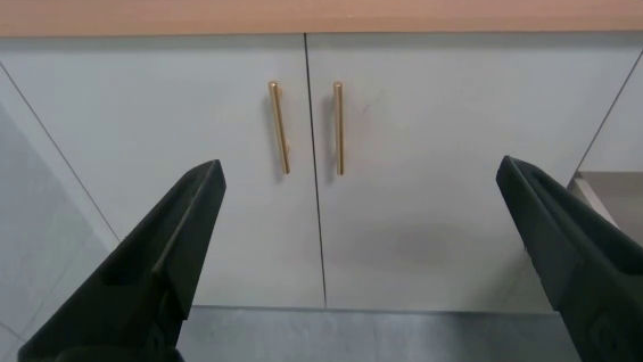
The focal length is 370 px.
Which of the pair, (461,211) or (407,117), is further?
(461,211)

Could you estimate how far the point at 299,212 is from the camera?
0.664 meters

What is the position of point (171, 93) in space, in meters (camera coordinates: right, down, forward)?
(-0.200, -0.116, 0.504)

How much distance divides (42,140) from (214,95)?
11.36 inches

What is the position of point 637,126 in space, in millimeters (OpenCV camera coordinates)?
(454, -78, 508)

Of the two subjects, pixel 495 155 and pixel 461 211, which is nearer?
pixel 495 155

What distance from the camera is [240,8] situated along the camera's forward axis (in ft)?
1.481

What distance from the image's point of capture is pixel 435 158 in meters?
0.564

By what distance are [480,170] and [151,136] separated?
50.3cm

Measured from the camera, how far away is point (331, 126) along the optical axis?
0.533 metres

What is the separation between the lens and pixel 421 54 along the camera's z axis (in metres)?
0.449

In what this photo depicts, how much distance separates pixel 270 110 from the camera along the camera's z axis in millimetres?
516

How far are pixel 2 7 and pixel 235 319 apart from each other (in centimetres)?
82.2

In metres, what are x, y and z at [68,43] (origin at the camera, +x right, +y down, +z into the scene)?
(-0.306, -0.167, 0.461)

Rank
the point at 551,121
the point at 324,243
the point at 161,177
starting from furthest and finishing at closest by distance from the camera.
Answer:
the point at 324,243 → the point at 161,177 → the point at 551,121

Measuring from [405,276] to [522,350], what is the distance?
1.386 feet

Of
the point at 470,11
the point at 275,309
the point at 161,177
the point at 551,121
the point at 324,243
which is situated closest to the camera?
the point at 470,11

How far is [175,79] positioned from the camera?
0.487 meters

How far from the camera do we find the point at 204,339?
0.989 m

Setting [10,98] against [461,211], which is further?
[461,211]

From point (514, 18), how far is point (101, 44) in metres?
0.486

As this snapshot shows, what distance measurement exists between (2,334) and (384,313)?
798mm

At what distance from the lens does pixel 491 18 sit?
0.405 meters
